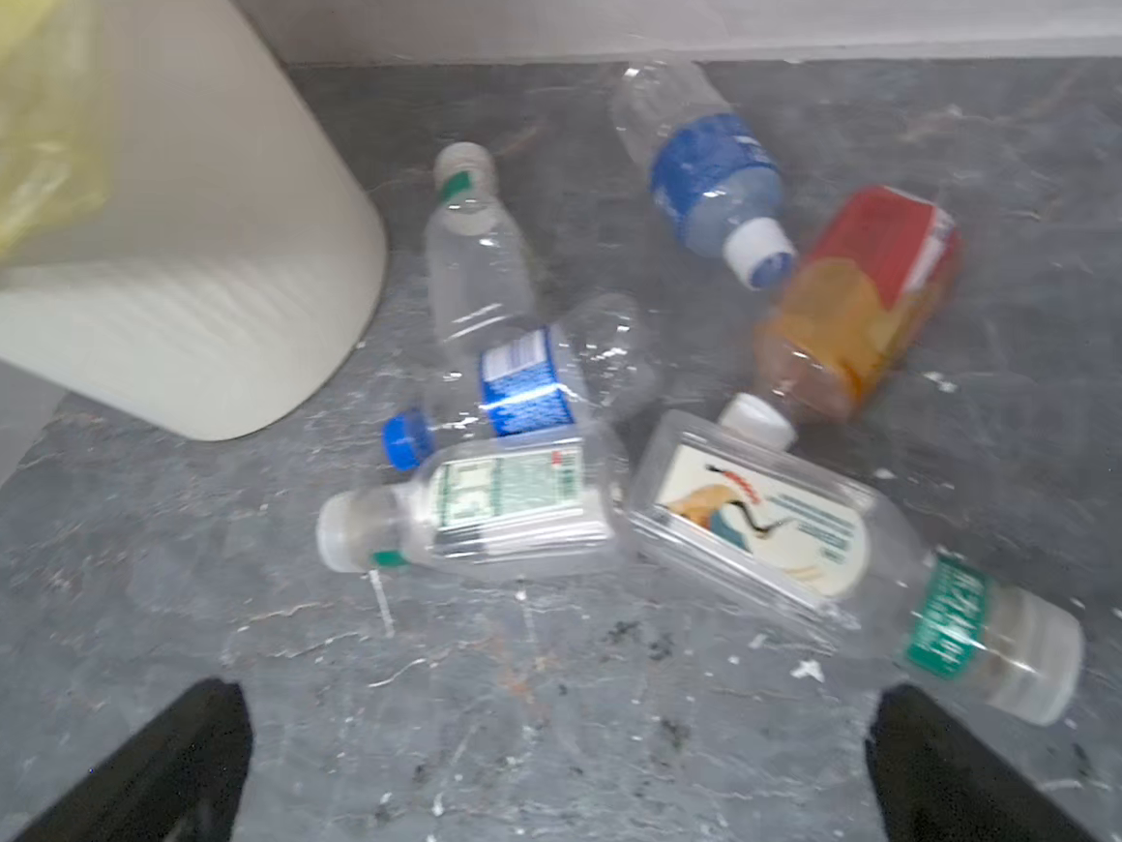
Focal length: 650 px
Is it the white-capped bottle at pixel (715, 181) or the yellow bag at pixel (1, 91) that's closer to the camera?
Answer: The yellow bag
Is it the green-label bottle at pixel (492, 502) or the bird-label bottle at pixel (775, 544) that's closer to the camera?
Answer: The bird-label bottle
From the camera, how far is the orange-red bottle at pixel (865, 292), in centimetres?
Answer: Around 29.0 centimetres
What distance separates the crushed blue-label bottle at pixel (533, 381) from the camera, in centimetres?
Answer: Around 33.0 centimetres
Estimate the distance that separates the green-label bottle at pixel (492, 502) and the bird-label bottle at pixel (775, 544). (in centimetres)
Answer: Around 12.4 centimetres
